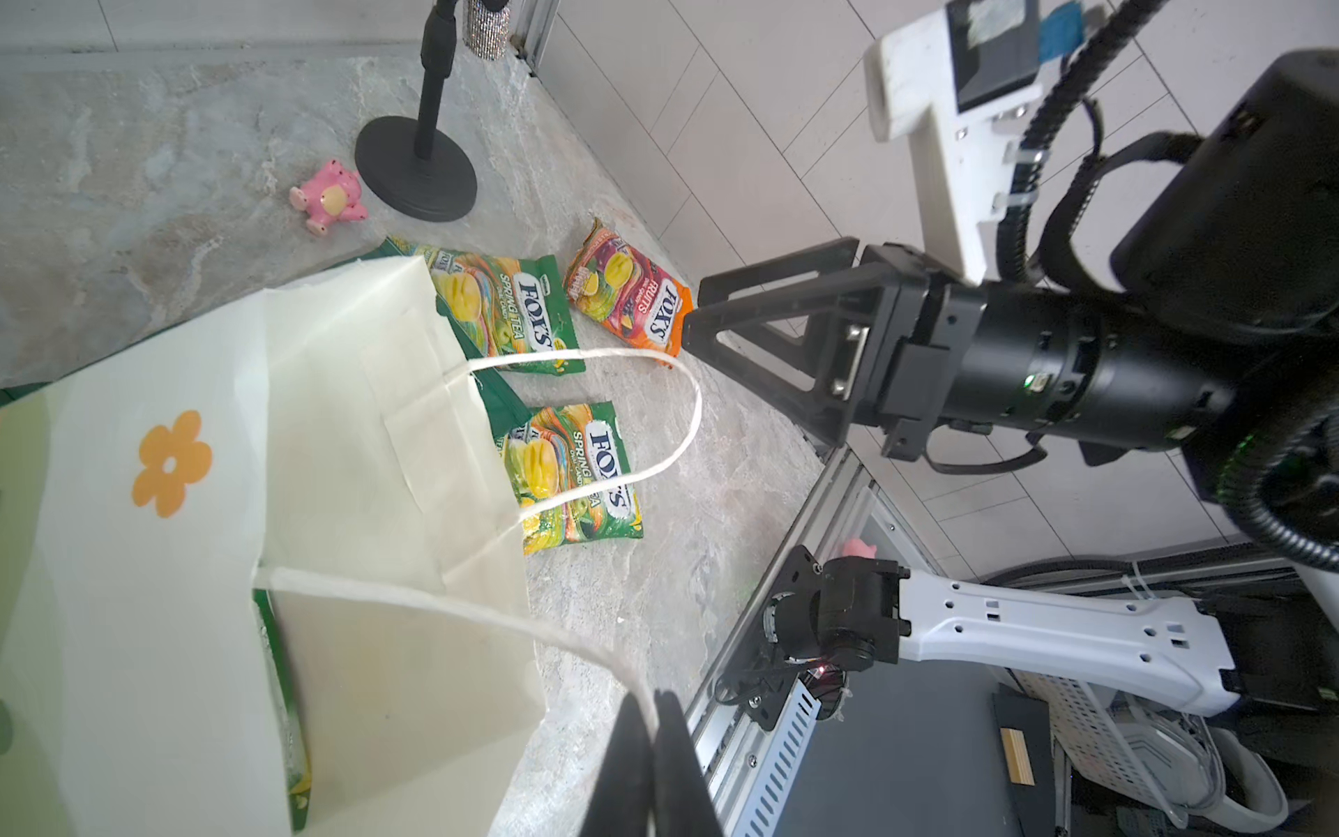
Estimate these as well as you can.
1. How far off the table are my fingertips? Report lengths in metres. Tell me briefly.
The tips are 0.316 m up.
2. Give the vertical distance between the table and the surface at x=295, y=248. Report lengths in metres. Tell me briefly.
Its height is 0.000 m.
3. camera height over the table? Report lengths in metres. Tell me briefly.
It's 0.408 m up.
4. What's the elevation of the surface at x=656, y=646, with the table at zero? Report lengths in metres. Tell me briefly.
It's 0.000 m up.
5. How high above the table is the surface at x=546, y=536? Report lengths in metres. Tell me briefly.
Its height is 0.023 m.
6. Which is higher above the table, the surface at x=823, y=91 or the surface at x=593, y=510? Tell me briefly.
It's the surface at x=823, y=91.
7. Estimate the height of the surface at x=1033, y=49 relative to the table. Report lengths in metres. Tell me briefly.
It's 0.401 m up.
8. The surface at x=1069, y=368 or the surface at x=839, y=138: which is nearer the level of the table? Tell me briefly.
The surface at x=839, y=138 is lower.
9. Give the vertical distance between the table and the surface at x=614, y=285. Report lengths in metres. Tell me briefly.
It's 0.035 m up.
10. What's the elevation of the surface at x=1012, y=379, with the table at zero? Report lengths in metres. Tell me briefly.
Its height is 0.347 m.
